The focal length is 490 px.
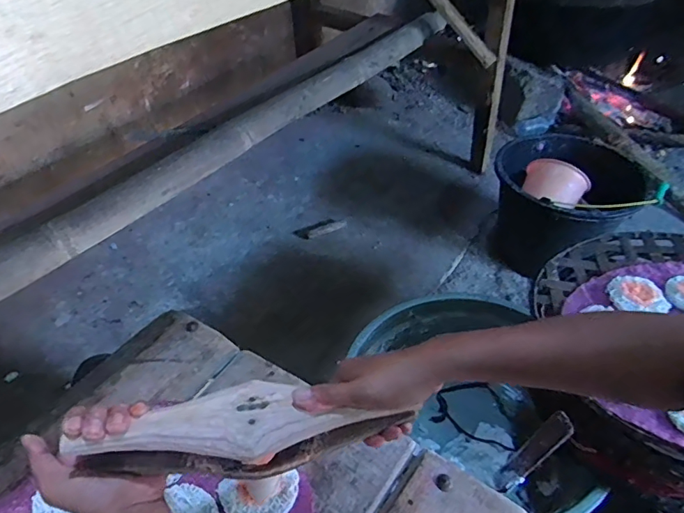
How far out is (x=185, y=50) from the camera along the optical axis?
4.432 ft

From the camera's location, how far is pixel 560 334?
40.1cm

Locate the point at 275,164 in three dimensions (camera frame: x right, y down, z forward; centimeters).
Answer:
(-21.1, -29.2, 155.4)

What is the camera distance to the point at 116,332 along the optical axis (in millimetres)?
1082

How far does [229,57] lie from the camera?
1.467 meters

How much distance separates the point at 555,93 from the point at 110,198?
1.496 m

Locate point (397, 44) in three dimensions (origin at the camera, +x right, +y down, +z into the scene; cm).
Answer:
(14.3, -55.1, 127.0)

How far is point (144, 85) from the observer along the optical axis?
4.150 feet

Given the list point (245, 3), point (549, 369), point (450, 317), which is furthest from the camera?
point (450, 317)

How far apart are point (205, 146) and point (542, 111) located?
4.047 feet

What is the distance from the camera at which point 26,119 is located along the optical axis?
109.0 centimetres

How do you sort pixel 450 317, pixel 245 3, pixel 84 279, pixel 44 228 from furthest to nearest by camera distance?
pixel 84 279, pixel 450 317, pixel 44 228, pixel 245 3

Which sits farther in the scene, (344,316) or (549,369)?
(344,316)

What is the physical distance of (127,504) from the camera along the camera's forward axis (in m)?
0.393

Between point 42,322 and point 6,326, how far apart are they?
0.249ft

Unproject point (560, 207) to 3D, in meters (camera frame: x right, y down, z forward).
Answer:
(0.448, -0.100, 0.997)

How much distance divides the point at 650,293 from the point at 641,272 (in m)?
0.052

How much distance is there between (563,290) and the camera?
0.746 m

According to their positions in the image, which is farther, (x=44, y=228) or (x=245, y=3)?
(x=44, y=228)

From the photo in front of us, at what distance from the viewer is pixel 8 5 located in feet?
1.265

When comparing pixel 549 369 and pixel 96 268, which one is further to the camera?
pixel 96 268

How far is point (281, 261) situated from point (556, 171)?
66.2 centimetres

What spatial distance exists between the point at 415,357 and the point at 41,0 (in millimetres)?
432
